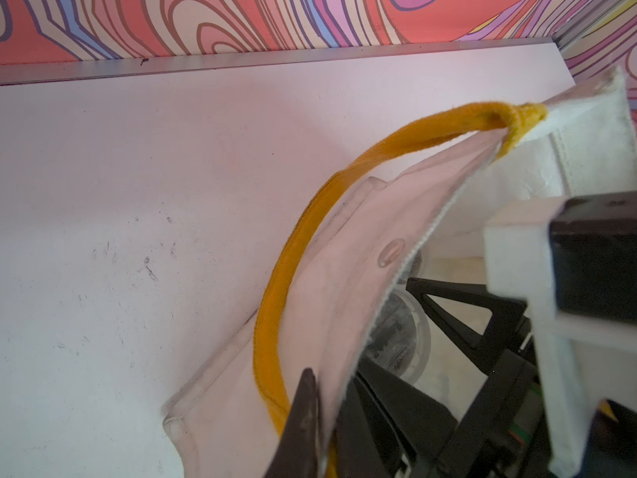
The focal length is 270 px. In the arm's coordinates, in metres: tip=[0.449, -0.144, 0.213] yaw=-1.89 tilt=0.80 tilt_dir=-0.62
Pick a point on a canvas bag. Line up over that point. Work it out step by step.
Canvas bag: pixel (570, 138)
Where the gripper would land: (263, 343)
Gap right in the image: about 0.155 m
Gap up in the image: about 0.118 m
Image right, in the arm's axes = (cos(yaw), sin(yaw)) = (cos(-1.89), sin(-1.89)) = (-0.314, -0.949)
Image up, in the arm's axes = (-sin(yaw), cos(yaw)) = (0.949, -0.314)
Move = gap right * image right + gap up * image up = 0.155 * (-0.314, -0.949) + 0.118 * (0.949, -0.314) = (0.063, -0.184) m
Goal = tip + move = (0.449, -0.144) + (0.063, -0.184) = (0.512, -0.328) m
Distance to move = sqrt(0.063^2 + (-0.184)^2) = 0.194 m
Lined up already (within 0.02 m)? 0.194 >= 0.02, so no
